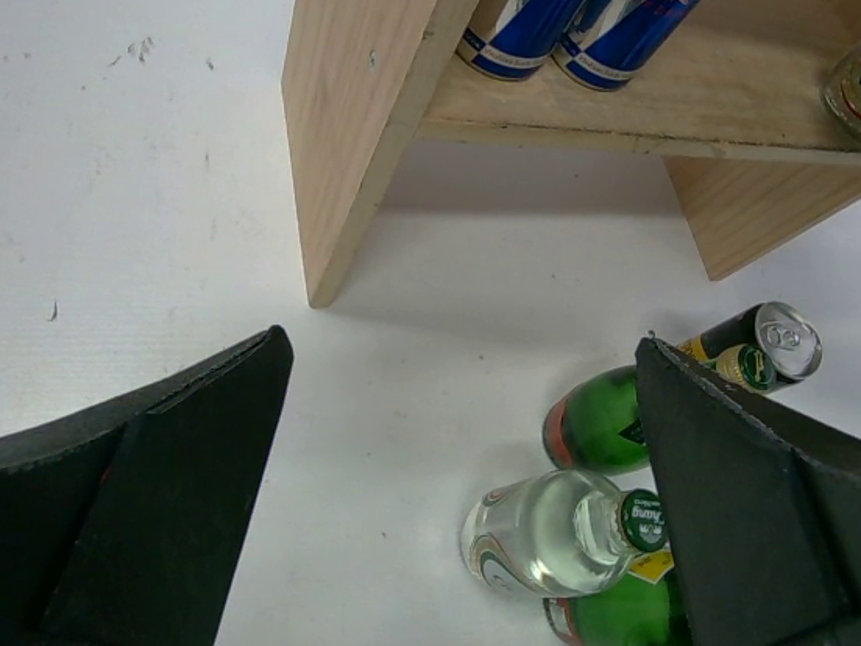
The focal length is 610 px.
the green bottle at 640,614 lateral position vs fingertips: Right 3.5 in.
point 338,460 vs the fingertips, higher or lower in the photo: Lower.
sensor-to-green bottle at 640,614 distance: 12.5 in.
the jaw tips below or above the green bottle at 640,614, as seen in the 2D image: Above.
